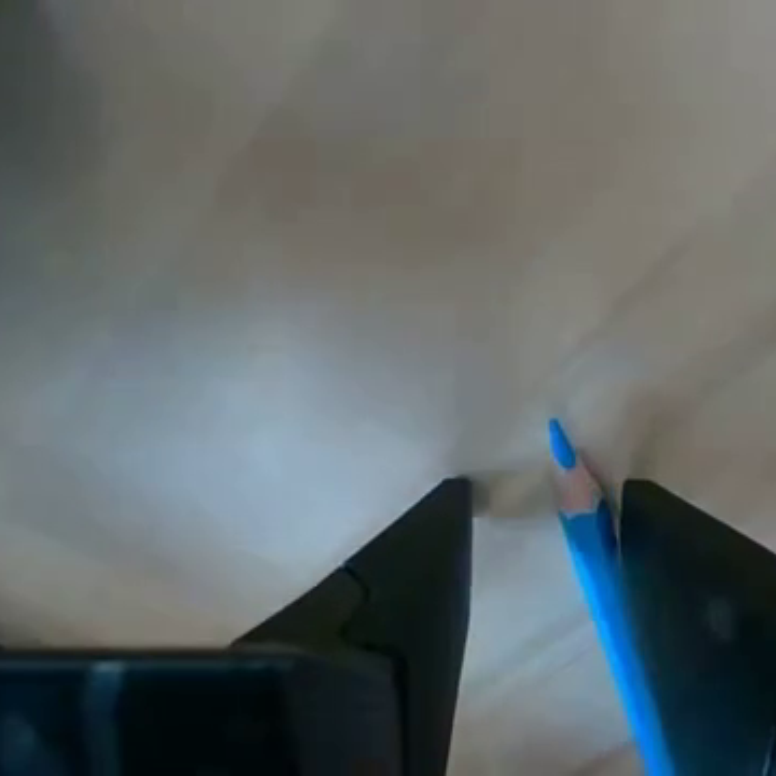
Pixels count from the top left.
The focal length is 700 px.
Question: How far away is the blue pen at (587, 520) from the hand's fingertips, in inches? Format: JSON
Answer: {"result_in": 0.2}

